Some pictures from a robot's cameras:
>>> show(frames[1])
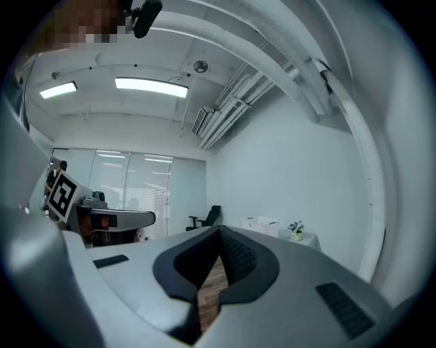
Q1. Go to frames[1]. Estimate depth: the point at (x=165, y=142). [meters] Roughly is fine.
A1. About 2.7 meters.

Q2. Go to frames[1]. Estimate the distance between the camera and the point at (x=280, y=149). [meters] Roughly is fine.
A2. About 1.3 meters.

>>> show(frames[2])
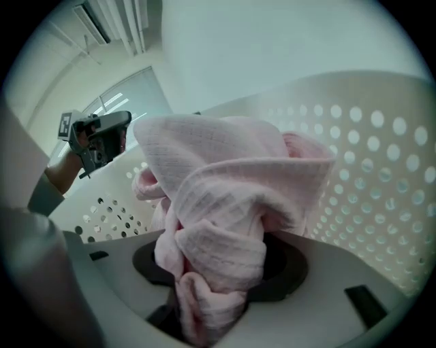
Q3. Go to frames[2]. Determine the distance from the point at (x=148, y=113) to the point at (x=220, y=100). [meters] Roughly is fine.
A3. About 1.6 meters.

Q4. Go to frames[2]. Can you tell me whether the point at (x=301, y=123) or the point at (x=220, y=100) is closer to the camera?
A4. The point at (x=301, y=123).

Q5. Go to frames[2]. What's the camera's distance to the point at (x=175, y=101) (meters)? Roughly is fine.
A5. About 1.6 meters.

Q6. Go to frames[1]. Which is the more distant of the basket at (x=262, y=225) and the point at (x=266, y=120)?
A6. The point at (x=266, y=120).

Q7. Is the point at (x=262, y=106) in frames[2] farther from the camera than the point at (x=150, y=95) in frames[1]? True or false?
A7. False.

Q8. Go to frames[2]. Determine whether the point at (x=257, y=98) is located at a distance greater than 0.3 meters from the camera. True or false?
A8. True.

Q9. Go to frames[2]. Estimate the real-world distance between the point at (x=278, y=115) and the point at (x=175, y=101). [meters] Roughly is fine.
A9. About 1.9 meters.

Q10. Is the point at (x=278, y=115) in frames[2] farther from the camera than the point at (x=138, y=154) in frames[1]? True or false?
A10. False.

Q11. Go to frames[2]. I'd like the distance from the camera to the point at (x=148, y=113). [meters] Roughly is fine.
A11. About 1.4 meters.

